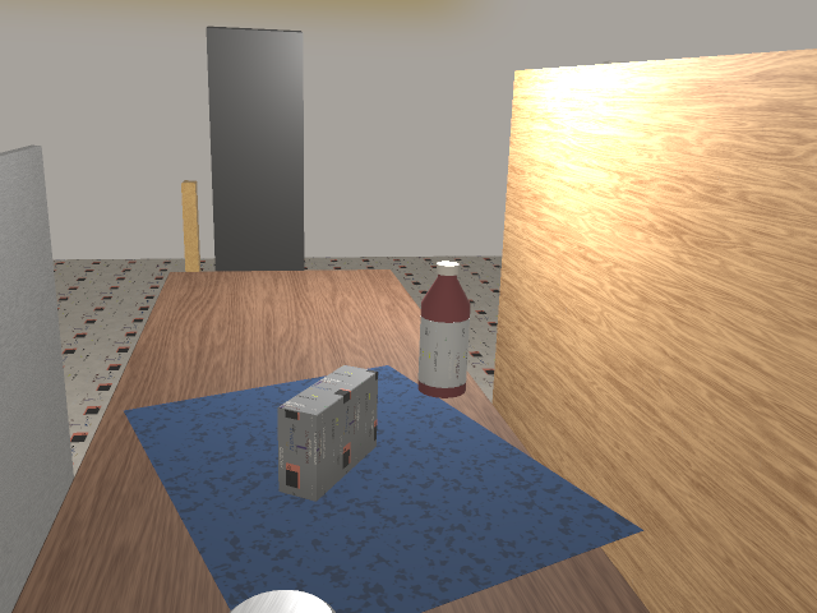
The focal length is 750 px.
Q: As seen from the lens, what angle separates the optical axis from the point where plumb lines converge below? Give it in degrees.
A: 74 deg
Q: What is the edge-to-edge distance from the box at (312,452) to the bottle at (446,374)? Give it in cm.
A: 17.1 centimeters
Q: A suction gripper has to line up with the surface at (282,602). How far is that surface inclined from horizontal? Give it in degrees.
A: 0 deg
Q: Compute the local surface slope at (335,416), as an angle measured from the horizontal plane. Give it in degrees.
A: 90 deg
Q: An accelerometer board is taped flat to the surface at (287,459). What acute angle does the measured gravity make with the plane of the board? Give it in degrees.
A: 0 deg
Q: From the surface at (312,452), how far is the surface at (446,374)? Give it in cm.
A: 31.5 centimeters
